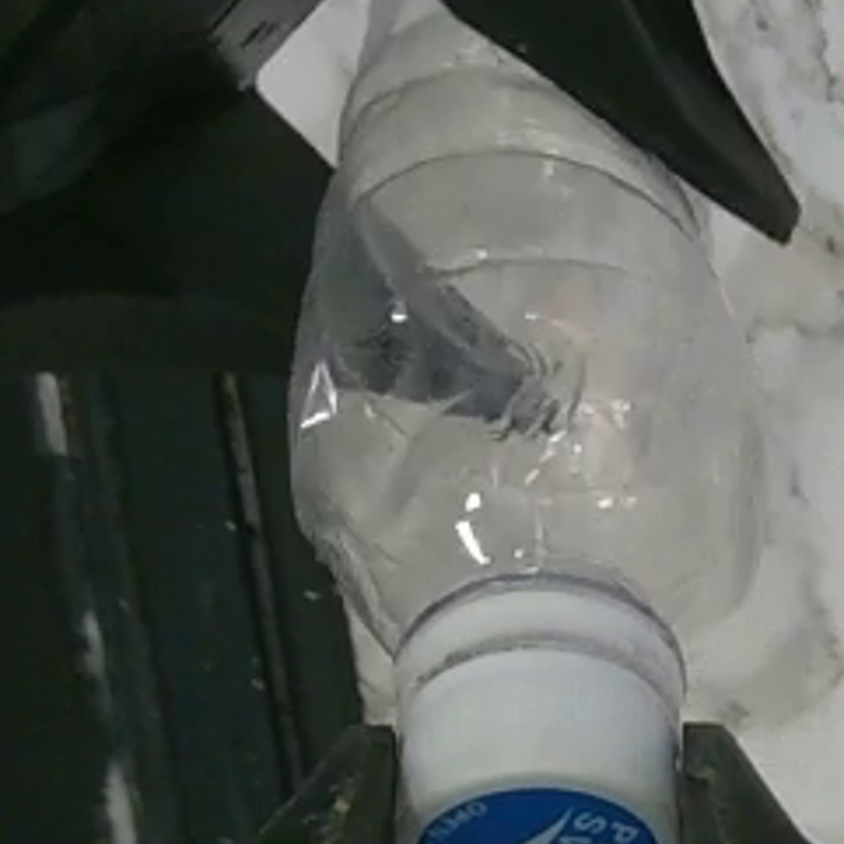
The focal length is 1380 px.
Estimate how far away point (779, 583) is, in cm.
42.6
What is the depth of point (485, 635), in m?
0.14
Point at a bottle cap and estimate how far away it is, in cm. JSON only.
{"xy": [537, 681], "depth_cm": 13.4}
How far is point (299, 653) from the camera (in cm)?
48.2
